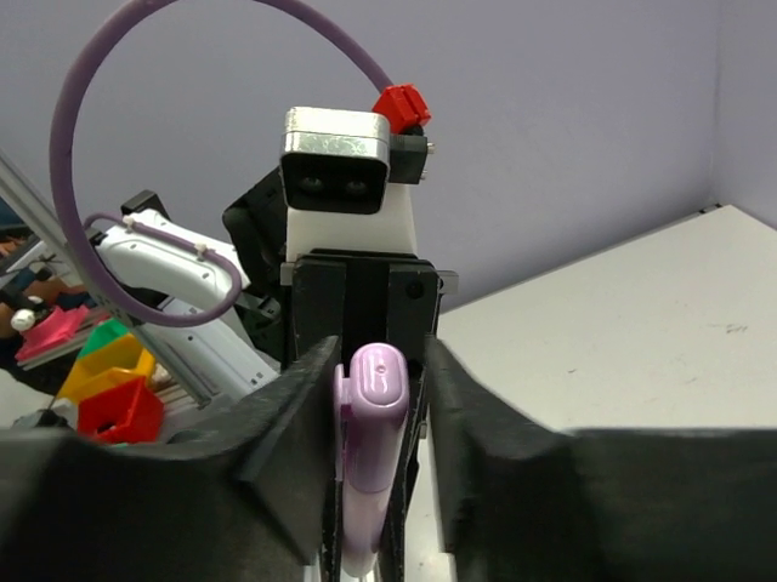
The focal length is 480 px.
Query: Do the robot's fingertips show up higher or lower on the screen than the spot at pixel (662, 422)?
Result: Higher
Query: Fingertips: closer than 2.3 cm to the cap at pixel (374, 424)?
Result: No
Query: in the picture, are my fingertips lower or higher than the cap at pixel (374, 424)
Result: Higher
